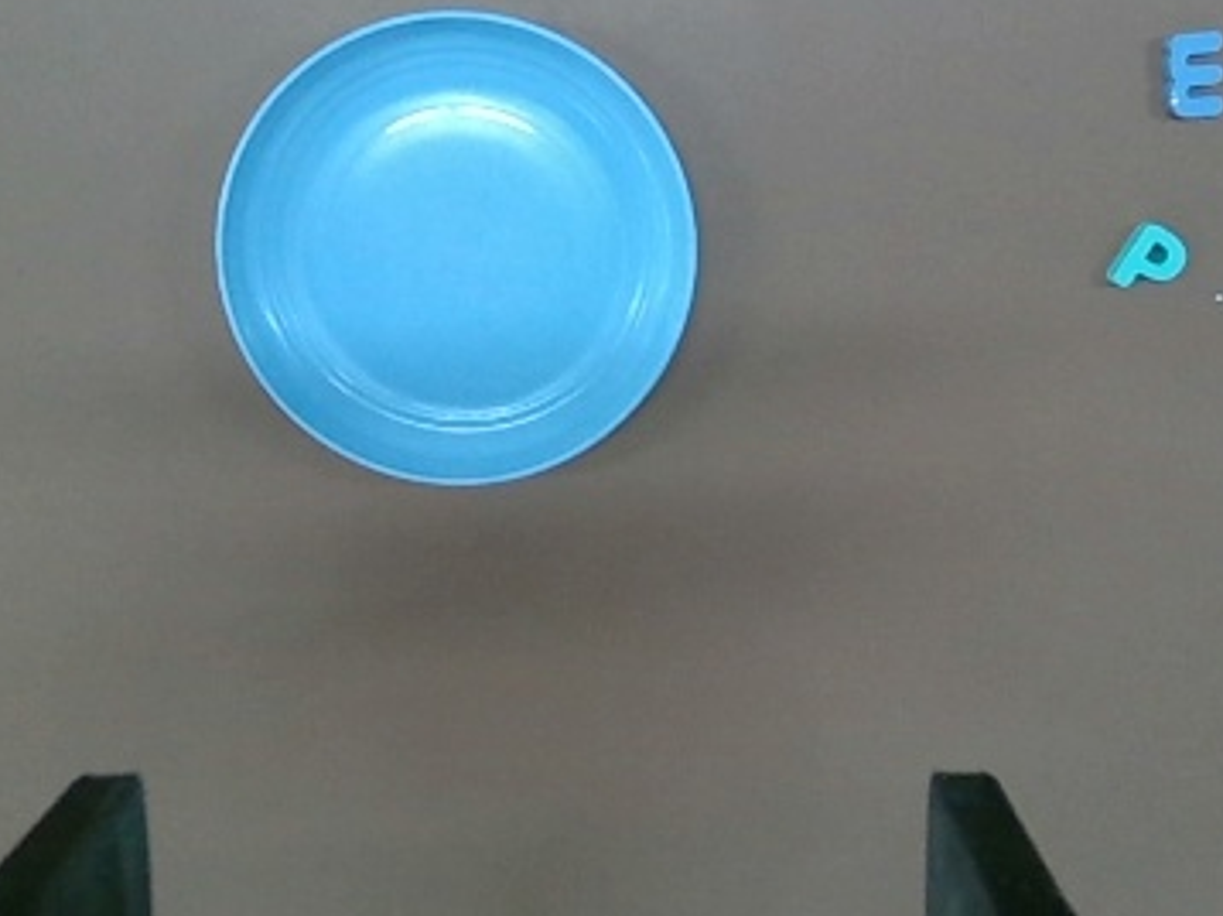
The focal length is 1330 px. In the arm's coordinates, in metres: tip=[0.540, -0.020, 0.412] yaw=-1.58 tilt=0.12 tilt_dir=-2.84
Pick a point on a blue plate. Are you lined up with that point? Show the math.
Blue plate: pixel (456, 247)
Going straight down, the gripper lands at: (564, 253)
Offset right in the picture ≈ -0.047 m
Offset up in the picture ≈ 0.004 m
Picture right, in the arm's axes = (cos(yaw), sin(yaw)) = (cos(-1.58), sin(-1.58)) = (-0.009, -1.000)
Picture up, in the arm's axes = (-sin(yaw), cos(yaw)) = (1.000, -0.009)
Move = offset right × picture right + offset up × picture up = -0.047 × (-0.009, -1.000) + 0.004 × (1.000, -0.009) = (0.004, 0.047) m
New position = tip + move = (0.540, -0.020) + (0.004, 0.047) = (0.544, 0.027) m
Distance to move = √(0.004² + 0.047²) = 0.047 m
Lined up (within 0.02 m)? 0.047 ≥ 0.02, so no
